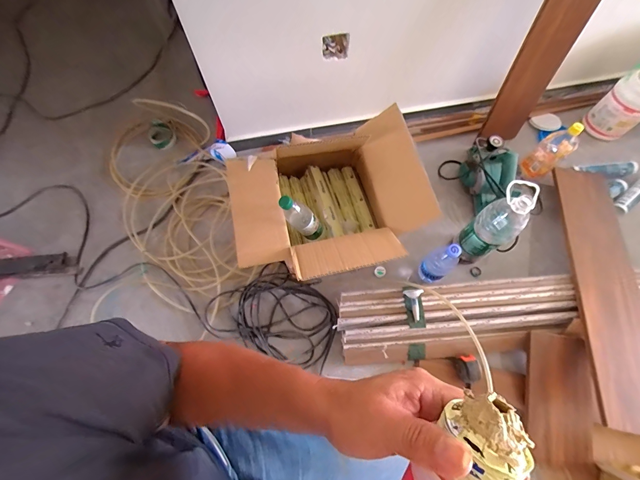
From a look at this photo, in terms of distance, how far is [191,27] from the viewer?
2.281ft

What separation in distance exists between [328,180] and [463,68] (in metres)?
0.62

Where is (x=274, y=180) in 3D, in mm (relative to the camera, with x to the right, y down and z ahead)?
(-123, -160, 841)

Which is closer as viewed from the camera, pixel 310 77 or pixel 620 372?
pixel 620 372

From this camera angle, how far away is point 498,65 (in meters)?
1.07

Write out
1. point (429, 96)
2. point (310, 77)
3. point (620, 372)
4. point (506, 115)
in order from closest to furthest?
1. point (620, 372)
2. point (310, 77)
3. point (506, 115)
4. point (429, 96)

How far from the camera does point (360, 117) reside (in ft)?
3.73

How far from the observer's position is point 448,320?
81.7cm

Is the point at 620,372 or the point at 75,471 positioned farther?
the point at 620,372

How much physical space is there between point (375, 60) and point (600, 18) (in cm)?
83.6

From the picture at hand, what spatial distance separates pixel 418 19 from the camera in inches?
37.18

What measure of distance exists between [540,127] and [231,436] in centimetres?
141.2

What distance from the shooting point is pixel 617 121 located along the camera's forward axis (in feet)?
3.59

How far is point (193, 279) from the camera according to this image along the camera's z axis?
3.117 ft

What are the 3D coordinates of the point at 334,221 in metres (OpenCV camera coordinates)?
(0.043, -0.054, 0.928)

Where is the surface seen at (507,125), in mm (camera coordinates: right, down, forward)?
(646, -395, 1069)

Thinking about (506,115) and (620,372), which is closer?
(620,372)

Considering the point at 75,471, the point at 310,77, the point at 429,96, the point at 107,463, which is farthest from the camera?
the point at 429,96

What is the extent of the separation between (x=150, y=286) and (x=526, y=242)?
1.23 metres

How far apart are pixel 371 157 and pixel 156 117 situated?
862 mm

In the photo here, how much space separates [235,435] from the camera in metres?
0.48

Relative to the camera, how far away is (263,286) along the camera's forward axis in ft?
3.01

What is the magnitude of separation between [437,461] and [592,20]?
1567mm
